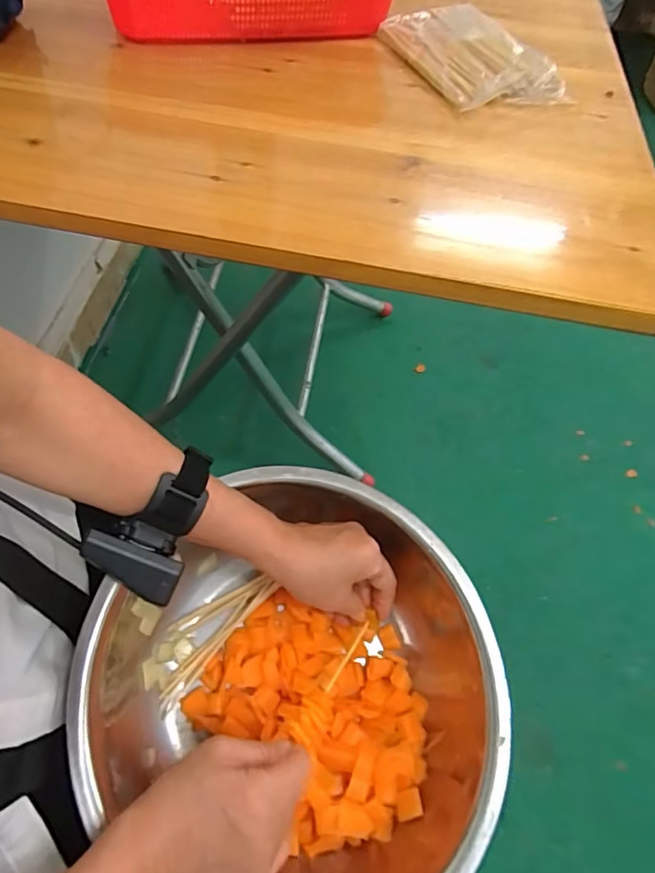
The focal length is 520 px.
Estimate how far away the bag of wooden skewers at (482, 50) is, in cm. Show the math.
Endpoints: (380, 26), (564, 96)
Actual size ≈ 18.9 cm
Size in the image = √((564 − 380)² + (96 − 26)²) = 197 px
Distance = focal length × actual size ÷ size in the image = 520 × 18.9 ÷ 197 = 49.9 cm
